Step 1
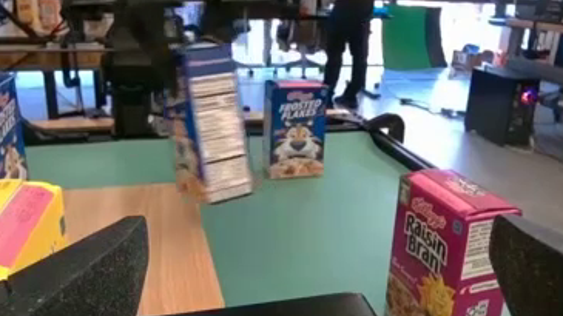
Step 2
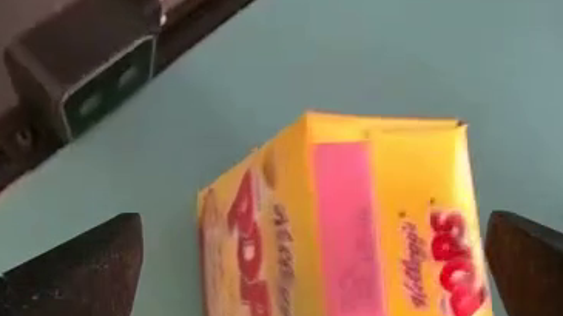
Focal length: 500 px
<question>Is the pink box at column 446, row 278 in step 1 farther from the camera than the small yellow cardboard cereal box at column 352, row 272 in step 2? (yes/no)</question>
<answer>yes</answer>
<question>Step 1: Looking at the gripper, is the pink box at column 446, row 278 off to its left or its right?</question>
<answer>right</answer>
